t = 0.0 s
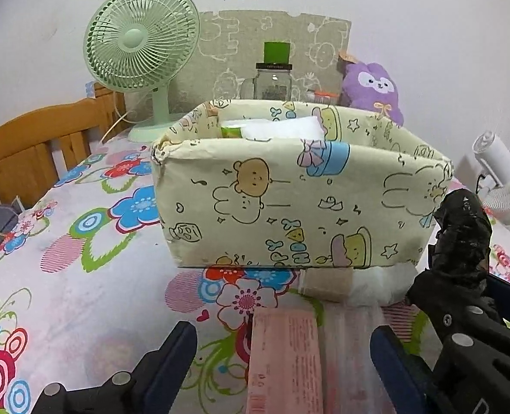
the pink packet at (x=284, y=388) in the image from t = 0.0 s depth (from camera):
11.3 cm
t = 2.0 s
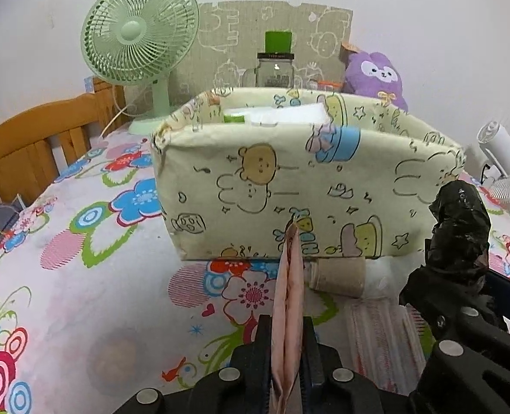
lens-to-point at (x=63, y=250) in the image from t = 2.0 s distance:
20.8 cm
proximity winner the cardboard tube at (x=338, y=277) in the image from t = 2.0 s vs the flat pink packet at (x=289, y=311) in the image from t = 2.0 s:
The flat pink packet
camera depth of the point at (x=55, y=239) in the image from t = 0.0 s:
23.2 cm
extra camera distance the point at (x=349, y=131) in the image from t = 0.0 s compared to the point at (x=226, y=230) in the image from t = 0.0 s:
10.4 cm
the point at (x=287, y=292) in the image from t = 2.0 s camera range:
9.8 cm
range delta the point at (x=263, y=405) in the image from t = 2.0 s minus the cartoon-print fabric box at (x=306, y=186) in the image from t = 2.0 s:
-8.7 cm
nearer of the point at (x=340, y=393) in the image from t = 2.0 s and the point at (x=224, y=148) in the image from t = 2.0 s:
The point at (x=340, y=393) in the image from t = 2.0 s
